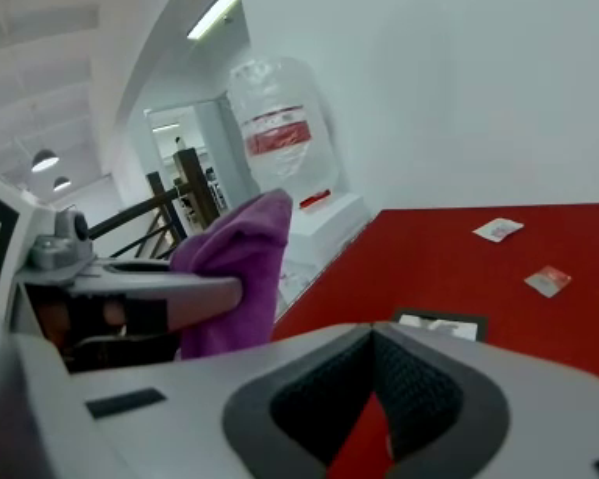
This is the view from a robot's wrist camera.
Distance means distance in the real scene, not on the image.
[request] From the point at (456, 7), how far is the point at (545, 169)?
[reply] 508 mm
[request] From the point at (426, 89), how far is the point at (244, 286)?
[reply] 679 mm
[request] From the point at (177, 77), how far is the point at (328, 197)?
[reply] 4391 mm
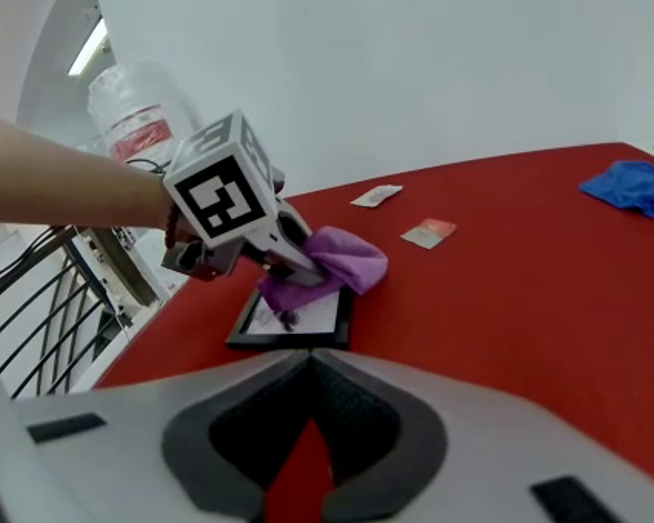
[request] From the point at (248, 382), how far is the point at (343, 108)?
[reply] 657 mm
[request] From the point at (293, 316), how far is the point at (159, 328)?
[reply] 268 mm
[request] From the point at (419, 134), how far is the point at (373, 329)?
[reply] 540 mm
